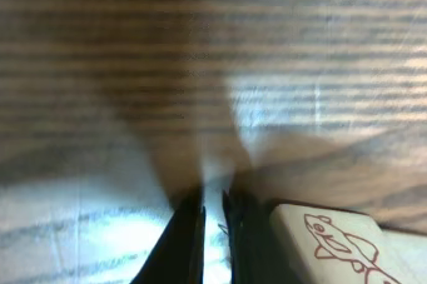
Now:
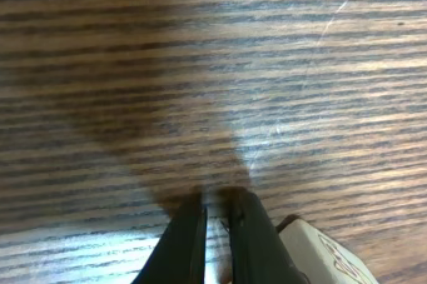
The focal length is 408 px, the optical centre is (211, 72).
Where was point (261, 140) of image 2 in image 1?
out of view
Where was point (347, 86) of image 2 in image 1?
out of view
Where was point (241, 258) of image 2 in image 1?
on the gripper
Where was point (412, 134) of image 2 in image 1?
out of view
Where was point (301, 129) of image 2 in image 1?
out of view
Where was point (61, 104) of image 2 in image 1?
out of view
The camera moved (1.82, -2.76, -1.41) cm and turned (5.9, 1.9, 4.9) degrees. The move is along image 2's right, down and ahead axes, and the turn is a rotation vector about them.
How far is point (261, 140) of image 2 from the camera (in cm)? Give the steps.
Same point in image 1: out of view, so can't triangulate
Estimated depth ≈ 9.3 cm
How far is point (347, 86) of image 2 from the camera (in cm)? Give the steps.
Same point in image 1: out of view, so can't triangulate
Estimated depth ≈ 9.2 cm
